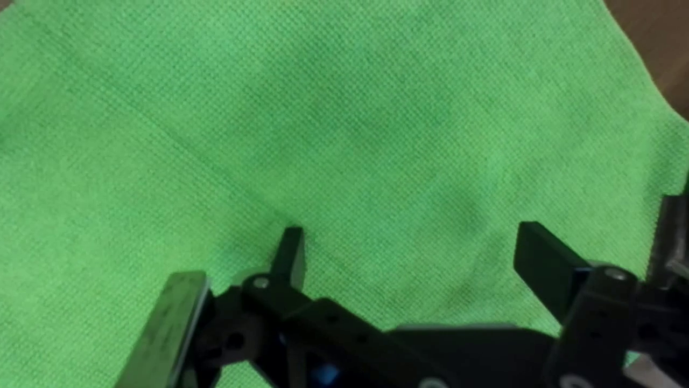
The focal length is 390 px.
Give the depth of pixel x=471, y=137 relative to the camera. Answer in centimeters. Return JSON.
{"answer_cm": 15.6}
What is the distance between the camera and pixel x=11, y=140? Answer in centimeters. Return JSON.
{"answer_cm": 12.8}
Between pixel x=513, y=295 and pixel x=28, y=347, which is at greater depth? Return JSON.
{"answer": "pixel x=513, y=295"}
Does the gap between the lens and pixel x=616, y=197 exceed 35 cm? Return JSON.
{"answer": false}
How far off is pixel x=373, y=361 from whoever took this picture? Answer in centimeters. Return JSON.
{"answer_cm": 7.5}
